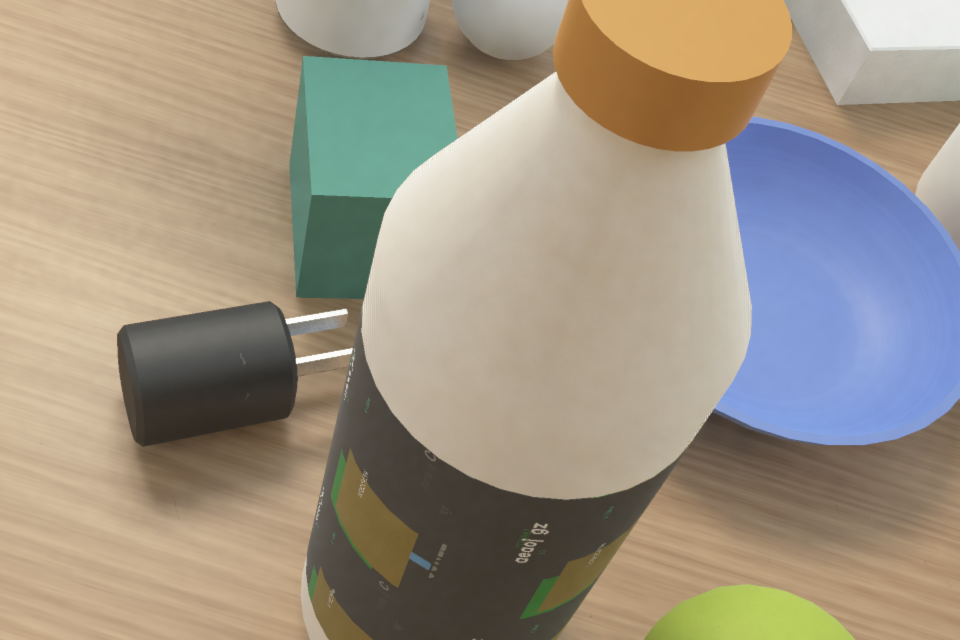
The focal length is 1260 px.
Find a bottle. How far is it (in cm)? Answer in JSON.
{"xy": [543, 331], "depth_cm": 18.9}
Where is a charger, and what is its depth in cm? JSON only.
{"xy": [217, 369], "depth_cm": 31.5}
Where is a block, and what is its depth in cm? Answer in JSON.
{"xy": [357, 161], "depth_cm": 34.4}
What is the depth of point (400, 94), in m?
0.362
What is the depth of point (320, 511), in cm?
27.9
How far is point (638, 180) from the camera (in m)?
0.177
